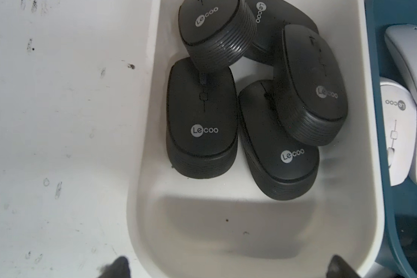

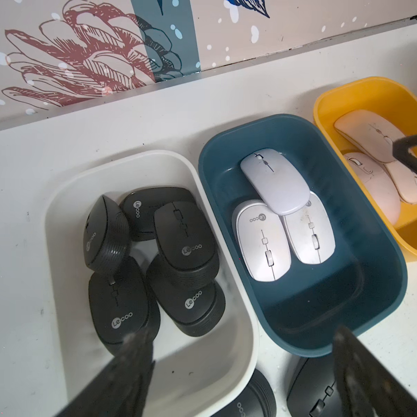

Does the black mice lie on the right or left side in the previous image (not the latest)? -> Right
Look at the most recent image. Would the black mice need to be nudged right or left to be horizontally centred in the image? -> Right
